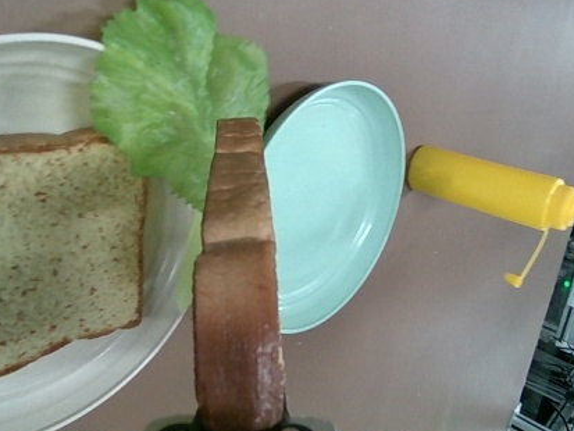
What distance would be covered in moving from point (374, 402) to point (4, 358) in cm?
50.9

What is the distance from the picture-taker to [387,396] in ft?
2.306

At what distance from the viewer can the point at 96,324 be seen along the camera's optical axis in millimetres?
292

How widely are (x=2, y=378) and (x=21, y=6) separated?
0.183 meters

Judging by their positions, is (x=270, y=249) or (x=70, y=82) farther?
(x=70, y=82)

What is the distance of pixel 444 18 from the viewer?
0.510 m

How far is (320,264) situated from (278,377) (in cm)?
33.8

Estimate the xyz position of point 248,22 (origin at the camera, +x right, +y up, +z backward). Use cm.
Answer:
(-2.4, 12.0, -33.0)

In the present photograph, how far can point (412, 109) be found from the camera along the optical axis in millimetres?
517

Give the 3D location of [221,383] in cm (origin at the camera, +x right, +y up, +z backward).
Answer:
(-1.5, -3.7, -12.2)

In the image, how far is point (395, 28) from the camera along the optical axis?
45.4 cm

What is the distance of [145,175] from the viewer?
275 millimetres

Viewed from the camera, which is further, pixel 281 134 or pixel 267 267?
pixel 281 134

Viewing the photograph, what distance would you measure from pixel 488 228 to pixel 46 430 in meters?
0.681

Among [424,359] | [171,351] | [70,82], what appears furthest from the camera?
[424,359]

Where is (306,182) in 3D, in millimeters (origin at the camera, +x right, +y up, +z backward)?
(15, 26, -418)

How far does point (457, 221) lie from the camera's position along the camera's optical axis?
702 millimetres

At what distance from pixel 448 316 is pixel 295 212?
1.502 ft

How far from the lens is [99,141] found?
0.258 m

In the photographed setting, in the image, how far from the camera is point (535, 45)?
720 millimetres

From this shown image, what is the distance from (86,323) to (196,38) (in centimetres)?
16.0

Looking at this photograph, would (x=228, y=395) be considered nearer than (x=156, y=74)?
Yes

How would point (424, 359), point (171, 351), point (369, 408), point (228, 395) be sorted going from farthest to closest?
point (424, 359), point (369, 408), point (171, 351), point (228, 395)
